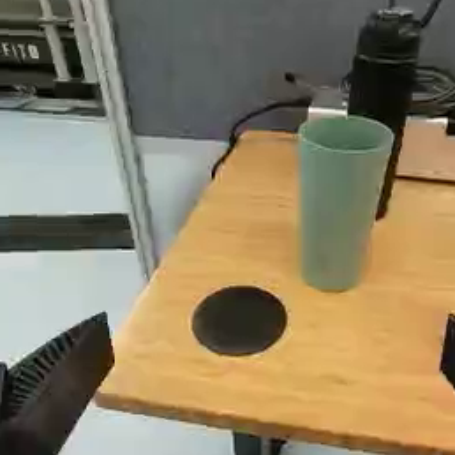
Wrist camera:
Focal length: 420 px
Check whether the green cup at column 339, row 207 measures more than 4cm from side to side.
Yes.
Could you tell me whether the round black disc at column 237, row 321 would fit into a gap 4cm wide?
No.
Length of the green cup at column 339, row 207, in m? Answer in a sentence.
The length of the green cup at column 339, row 207 is about 0.180m.
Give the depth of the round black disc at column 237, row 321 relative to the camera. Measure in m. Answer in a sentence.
Along the camera's viewing axis, the round black disc at column 237, row 321 is 0.414m out.
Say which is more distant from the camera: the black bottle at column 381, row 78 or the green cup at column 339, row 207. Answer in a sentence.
Seen from the camera, of the black bottle at column 381, row 78 and the green cup at column 339, row 207 the further one is the black bottle.
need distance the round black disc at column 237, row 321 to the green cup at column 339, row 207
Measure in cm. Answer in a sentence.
As the crow flies, the round black disc at column 237, row 321 to the green cup at column 339, row 207 is 15.0cm.
